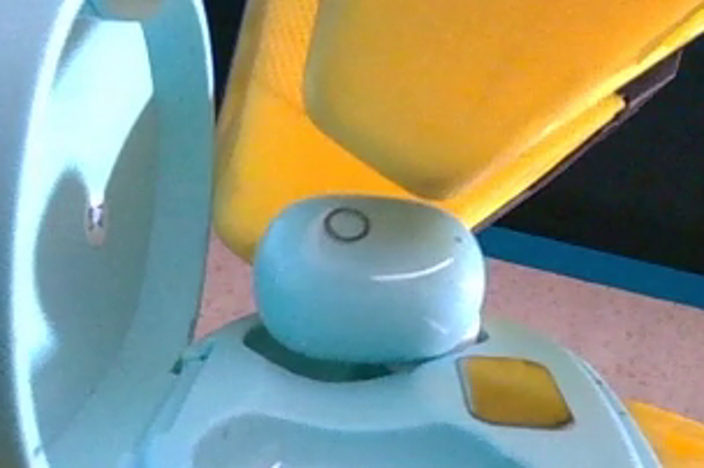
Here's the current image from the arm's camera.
Q: To put the pale blue earbud where the lid is, should it go right or left in the photo?
A: left
Q: Is the pale blue earbud narrow enough for the fingers, given they open to 9 mm? Return a boolean.
A: false
Q: To reach the lid, which is stationary, would the pale blue earbud move closer to the camera or farther from the camera?
A: closer
